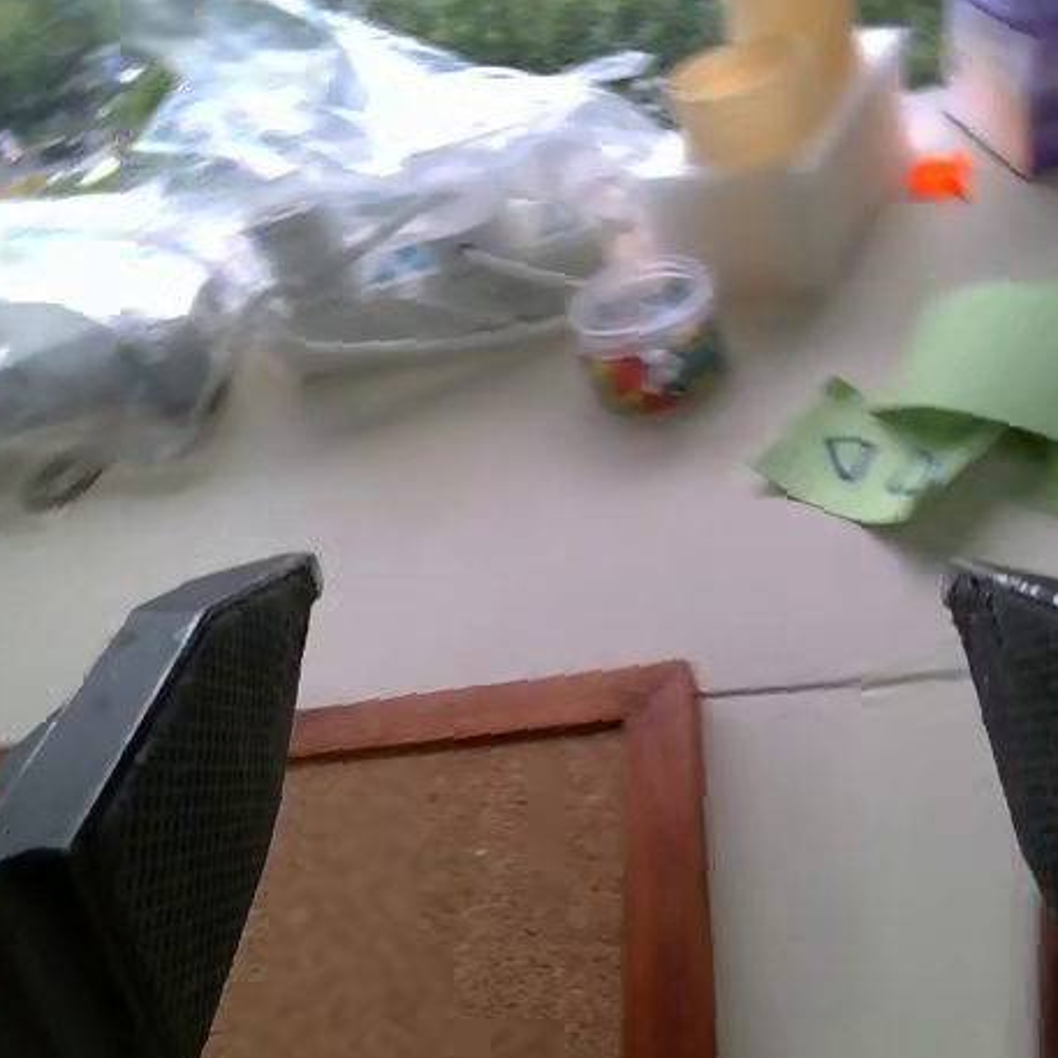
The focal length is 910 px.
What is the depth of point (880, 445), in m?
0.287
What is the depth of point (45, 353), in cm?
43.2
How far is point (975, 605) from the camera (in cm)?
9.6
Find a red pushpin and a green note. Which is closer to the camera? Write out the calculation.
Red pushpin: pixel (938, 177), depth ≈ 40.5 cm
Green note: pixel (1024, 357), depth ≈ 26.7 cm
Compare the depths: 26.7 < 40.5
Closer to the camera: green note
